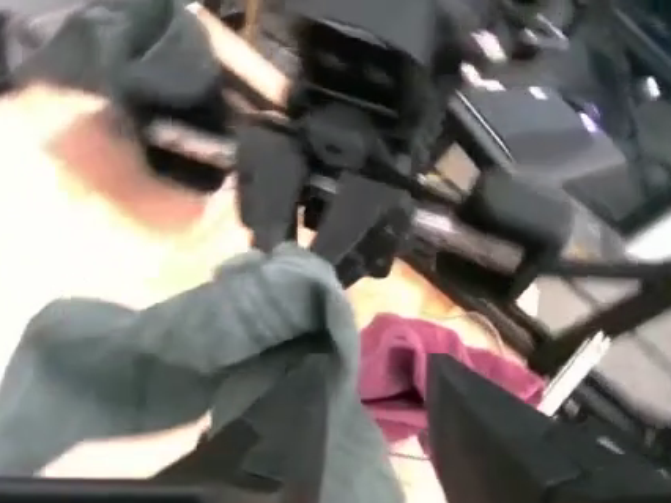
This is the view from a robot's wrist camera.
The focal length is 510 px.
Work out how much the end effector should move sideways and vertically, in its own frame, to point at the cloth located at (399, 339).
right by 52 millimeters and down by 111 millimeters
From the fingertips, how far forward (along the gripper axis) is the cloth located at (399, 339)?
about 250 millimeters
